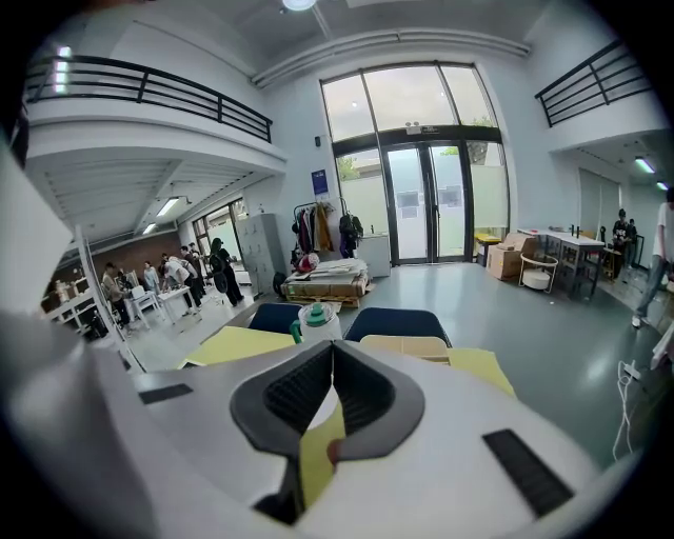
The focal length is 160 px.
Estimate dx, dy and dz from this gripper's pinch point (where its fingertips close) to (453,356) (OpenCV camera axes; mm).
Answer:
(380, 233, 289)

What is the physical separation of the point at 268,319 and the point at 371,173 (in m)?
3.171

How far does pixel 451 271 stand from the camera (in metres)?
2.547

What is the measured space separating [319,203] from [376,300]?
1.878m

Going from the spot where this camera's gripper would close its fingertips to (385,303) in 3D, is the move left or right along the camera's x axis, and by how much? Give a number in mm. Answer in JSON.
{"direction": "right", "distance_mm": 685}

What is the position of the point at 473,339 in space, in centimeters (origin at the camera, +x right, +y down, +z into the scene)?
(132.3, 70.7, 116.4)

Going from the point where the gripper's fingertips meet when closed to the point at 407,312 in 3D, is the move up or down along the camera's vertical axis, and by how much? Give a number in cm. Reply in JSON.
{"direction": "down", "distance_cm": 11.7}

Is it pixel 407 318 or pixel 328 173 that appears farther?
pixel 328 173

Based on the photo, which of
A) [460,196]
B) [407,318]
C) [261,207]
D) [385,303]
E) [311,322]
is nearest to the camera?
[311,322]

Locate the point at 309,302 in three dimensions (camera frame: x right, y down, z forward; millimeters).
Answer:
(-385, 540, 2283)

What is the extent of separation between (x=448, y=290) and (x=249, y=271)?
4072 mm

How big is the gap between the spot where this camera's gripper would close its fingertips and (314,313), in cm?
26.9

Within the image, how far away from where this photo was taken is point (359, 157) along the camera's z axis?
2829 millimetres

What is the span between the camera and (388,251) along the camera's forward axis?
9.111 ft

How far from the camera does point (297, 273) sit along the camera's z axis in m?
2.531

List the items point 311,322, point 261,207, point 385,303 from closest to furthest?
point 311,322 → point 385,303 → point 261,207

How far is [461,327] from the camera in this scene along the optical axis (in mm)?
1341

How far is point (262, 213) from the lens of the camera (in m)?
3.273

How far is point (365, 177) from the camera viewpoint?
292.0cm

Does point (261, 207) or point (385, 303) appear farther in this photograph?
point (261, 207)

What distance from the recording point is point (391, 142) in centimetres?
253.1

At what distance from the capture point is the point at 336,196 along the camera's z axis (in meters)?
2.939

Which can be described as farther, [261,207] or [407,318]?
[261,207]

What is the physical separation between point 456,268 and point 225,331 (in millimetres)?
3408

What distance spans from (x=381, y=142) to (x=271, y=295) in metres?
3.910

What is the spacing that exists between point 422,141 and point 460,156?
0.790 meters

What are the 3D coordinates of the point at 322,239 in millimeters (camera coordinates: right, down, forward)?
(-214, -451, 2683)
